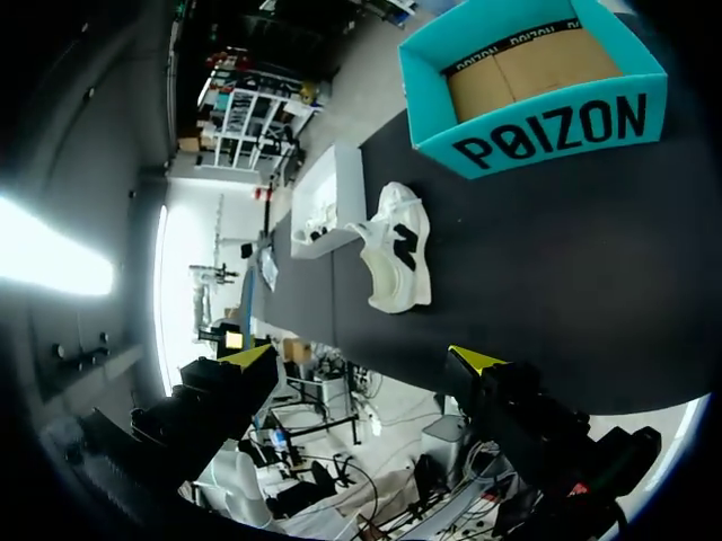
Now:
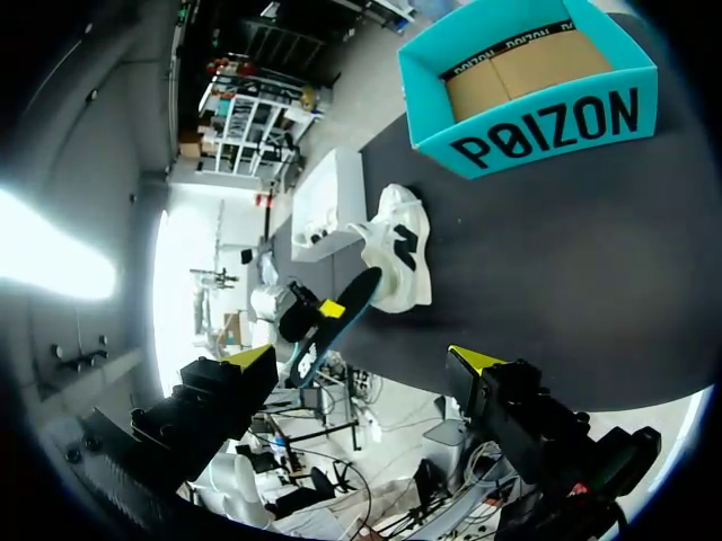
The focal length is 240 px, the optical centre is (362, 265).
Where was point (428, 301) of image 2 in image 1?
[427, 301]
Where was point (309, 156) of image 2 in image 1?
[309, 149]
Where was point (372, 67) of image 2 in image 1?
[372, 60]
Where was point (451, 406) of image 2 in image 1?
[451, 402]
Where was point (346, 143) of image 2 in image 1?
[346, 137]
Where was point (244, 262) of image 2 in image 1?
[244, 256]
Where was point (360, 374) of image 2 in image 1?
[360, 369]
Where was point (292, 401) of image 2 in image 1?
[293, 396]
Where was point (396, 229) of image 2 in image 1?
[396, 228]
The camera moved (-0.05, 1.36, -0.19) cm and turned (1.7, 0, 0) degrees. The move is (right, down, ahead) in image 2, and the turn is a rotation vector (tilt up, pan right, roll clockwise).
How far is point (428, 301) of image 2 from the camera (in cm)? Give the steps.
Match in image 1: (427, 301)
Lens distortion: small
Corrected for the turn = (427, 301) rotated by (-1.7, 0, 0) degrees = (427, 308)
Disparity in y = 308 - 301 = 7 px, too small to triangulate
Depth: about 48.0 cm
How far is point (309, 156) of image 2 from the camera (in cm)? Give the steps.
Match in image 1: (309, 149)
Lens distortion: too large to triangulate
Depth: about 334.5 cm
